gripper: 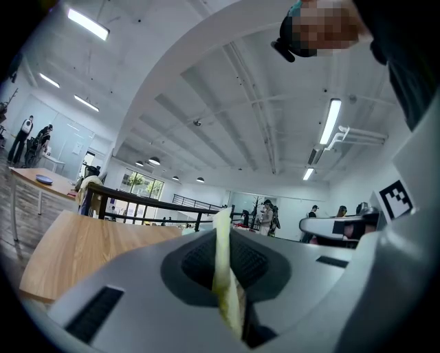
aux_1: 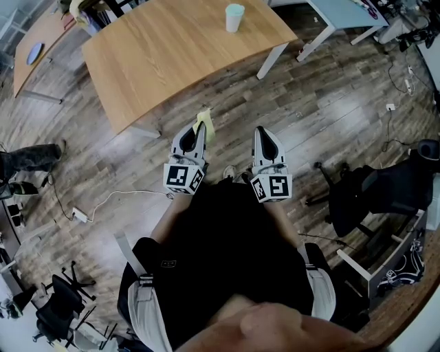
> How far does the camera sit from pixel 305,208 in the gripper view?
approx. 4.02 meters
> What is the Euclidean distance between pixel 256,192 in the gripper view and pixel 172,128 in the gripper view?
approx. 5.29 meters
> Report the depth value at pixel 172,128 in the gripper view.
approx. 3.94 meters
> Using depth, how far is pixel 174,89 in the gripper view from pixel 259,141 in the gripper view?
approx. 3.23 meters
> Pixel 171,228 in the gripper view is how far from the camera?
approx. 1.09 meters
